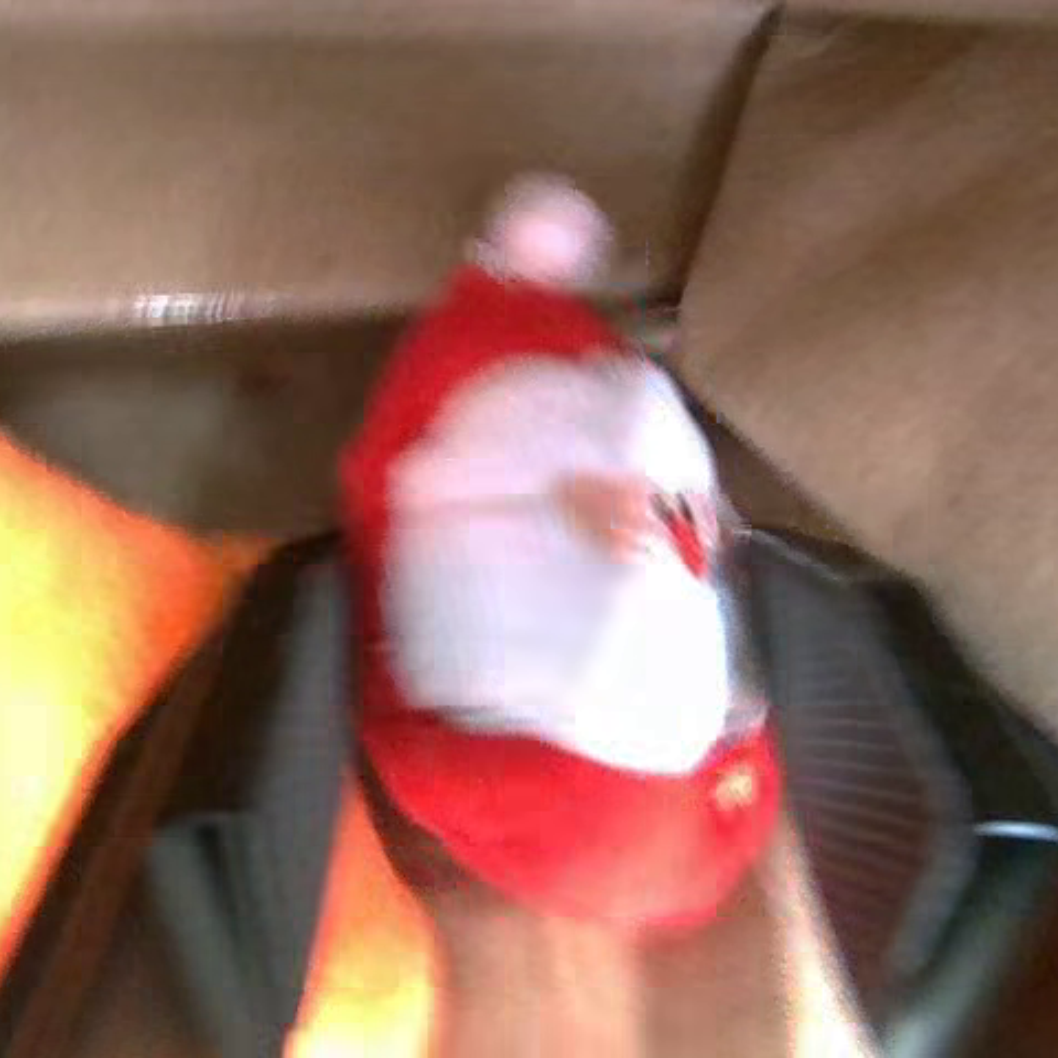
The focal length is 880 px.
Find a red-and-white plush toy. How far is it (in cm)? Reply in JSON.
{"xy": [560, 717], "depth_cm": 8.8}
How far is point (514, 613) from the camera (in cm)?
9.1
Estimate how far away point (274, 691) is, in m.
0.071
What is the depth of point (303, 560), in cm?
9.0
